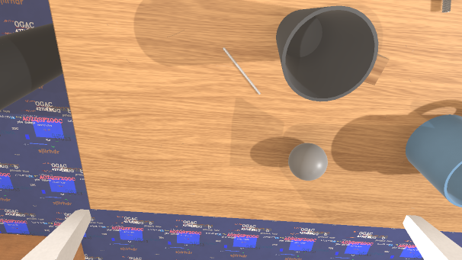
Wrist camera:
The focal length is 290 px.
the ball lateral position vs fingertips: right by 104 millimeters
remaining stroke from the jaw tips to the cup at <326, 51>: 258 millimeters
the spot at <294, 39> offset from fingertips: right by 77 millimeters, up by 2 millimeters, forward by 283 millimeters
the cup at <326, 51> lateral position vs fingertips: right by 108 millimeters
